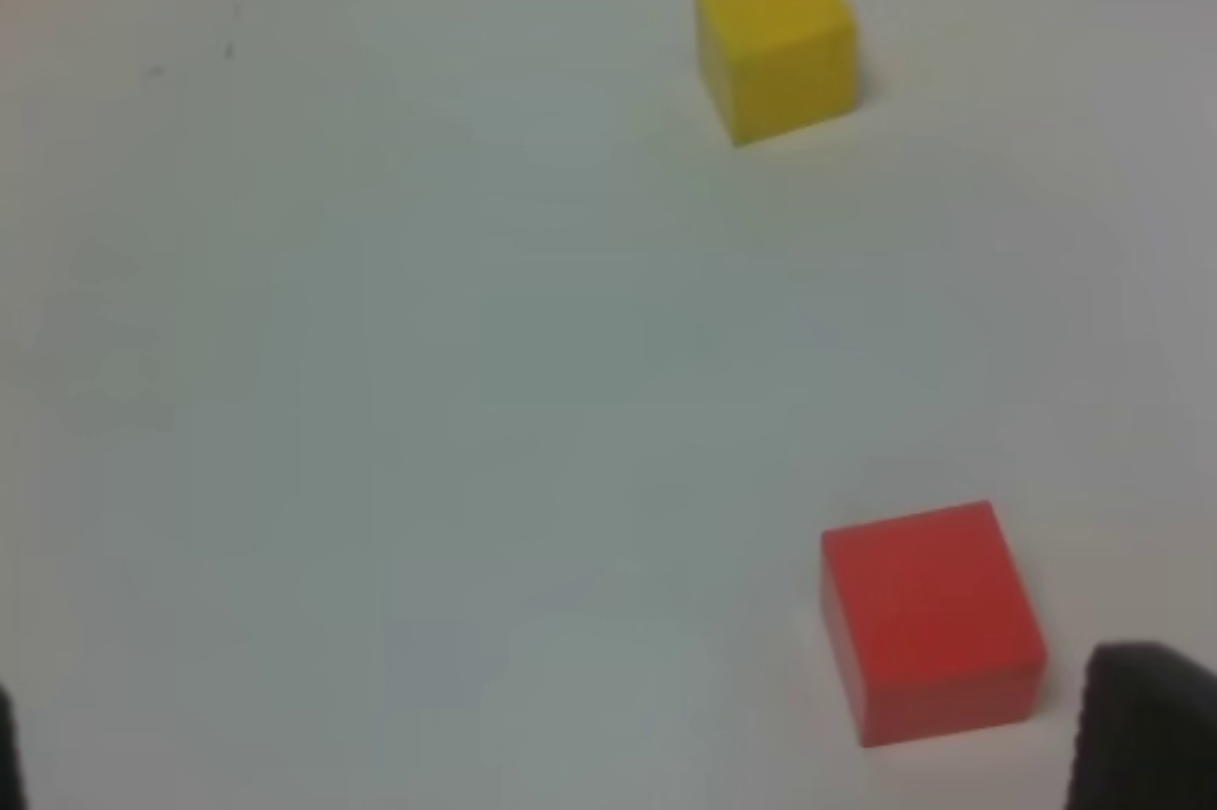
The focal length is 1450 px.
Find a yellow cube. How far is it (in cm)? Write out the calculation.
Position in the image: (775, 17)
Edge pixels: (701, 68), (851, 21)
Size in the image = √((851 − 701)² + (68 − 21)²) = 157 px
Actual size ≈ 4.8 cm
Depth = focal length × actual size / size in the image = 1450 × 4.8 / 157 = 44.3 cm
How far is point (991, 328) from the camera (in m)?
0.388
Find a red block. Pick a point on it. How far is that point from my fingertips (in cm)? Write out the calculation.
Where the fingertips would meet: pixel (515, 729), depth ≈ 12.0 cm
Red block: pixel (924, 598), depth ≈ 31.1 cm
Ahead = object depth − fingertip depth = 31.1 − 12.0 = 19.1 cm
Right of the fingertips ≈ 9.1 cm
Down from the fingertips ≈ 1.9 cm
Distance = √(ahead² + right² + down²) = √(19.1² + 9.1² + 1.9²) = 21.2 cm
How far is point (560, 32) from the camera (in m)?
0.482
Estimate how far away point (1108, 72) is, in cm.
43.4
